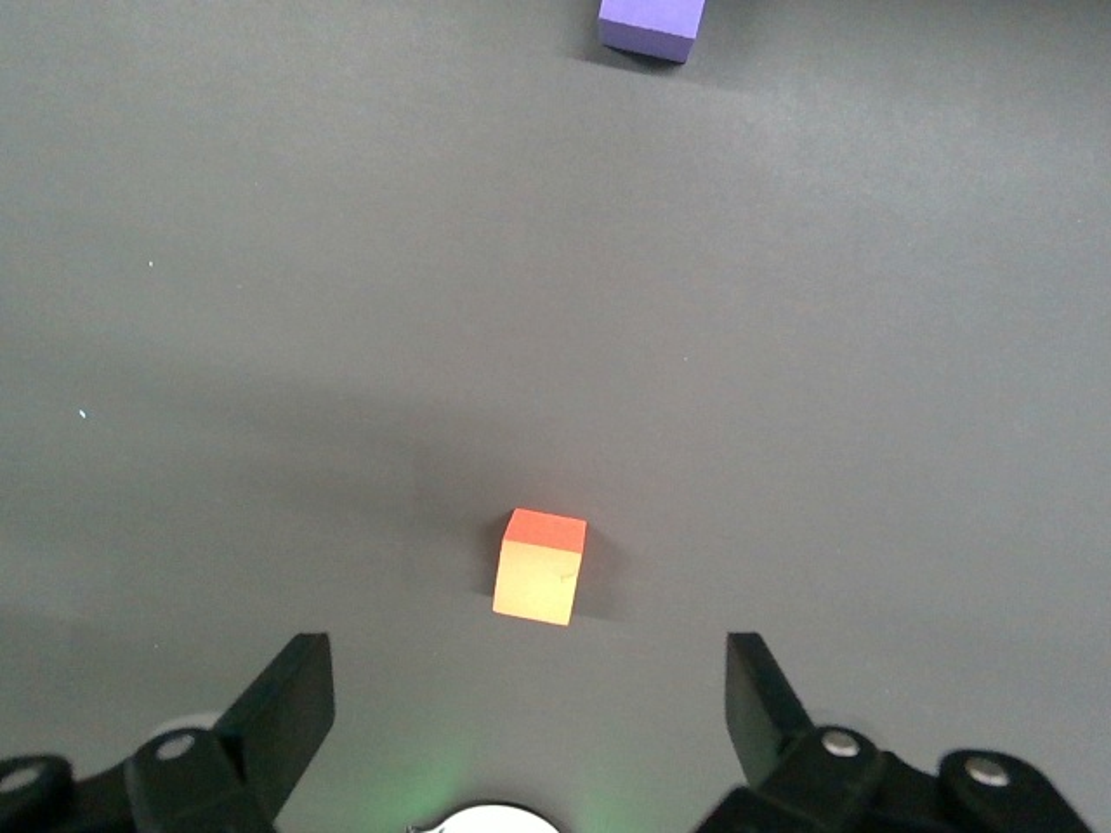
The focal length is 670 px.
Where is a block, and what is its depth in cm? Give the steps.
Location: (542, 545)
Opposite edges: (528, 619), (549, 513)
Size in the image = √((549 - 528)² + (619 - 513)²) = 108 px
Real size ≈ 8.3 cm
Distance = focal length × real size / size in the image = 670 × 8.3 / 108 = 51.5 cm
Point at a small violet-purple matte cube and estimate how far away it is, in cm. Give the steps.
Location: (650, 26)
Opposite edges: (599, 31), (696, 31)
Size in the image = 696 - 599 = 97 px
Real size ≈ 6.3 cm
Distance = focal length × real size / size in the image = 670 × 6.3 / 97 = 43.5 cm
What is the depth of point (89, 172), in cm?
51.4
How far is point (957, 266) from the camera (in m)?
0.478
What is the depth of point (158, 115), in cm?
49.9
